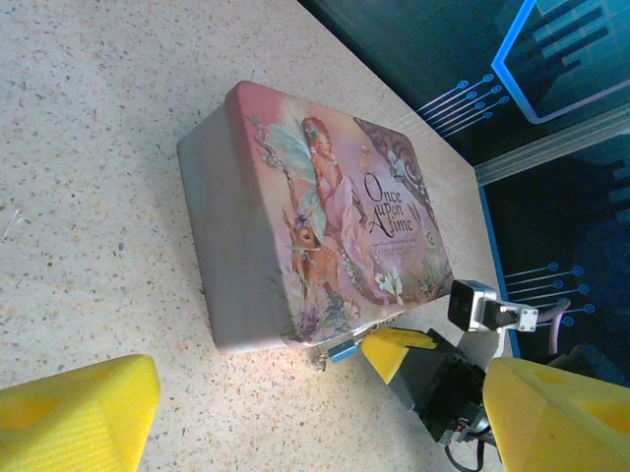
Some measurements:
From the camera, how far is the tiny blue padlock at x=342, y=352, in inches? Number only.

13.4

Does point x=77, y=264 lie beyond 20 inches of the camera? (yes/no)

no

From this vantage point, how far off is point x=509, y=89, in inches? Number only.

27.5

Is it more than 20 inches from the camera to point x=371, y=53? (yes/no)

yes

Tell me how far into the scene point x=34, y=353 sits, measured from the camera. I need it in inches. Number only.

7.8

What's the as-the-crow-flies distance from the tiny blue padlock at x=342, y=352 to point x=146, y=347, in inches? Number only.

6.6

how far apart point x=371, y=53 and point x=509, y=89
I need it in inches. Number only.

11.0

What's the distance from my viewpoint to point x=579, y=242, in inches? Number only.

29.4

